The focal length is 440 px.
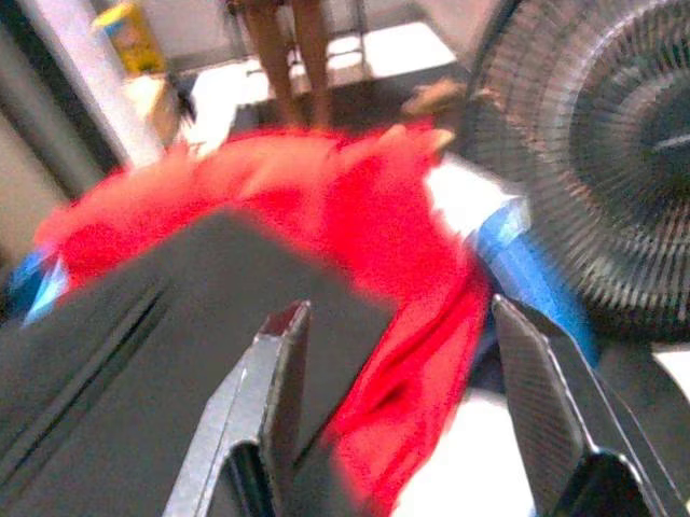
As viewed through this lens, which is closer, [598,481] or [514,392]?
[598,481]

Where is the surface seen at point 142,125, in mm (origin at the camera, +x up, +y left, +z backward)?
(333, 506, -1074)

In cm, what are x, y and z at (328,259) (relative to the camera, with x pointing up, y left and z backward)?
(0.1, 1.2, -25.6)

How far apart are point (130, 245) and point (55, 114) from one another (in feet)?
2.581

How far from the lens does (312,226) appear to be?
0.259 m

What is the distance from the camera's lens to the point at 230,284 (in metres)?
0.234

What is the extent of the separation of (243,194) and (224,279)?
5.9 cm

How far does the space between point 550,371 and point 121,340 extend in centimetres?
18.6

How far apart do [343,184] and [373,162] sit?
22mm

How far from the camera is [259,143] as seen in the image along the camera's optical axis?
0.287 meters

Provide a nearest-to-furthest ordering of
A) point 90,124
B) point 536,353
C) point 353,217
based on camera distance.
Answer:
point 536,353, point 353,217, point 90,124

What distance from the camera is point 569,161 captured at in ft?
1.091

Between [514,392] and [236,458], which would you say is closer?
[236,458]

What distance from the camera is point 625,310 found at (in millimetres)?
321

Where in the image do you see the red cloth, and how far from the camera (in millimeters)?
[355, 215], 254 millimeters

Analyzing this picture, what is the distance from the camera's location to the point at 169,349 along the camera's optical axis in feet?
0.664

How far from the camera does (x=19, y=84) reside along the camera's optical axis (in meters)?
0.789

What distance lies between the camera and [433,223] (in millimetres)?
238
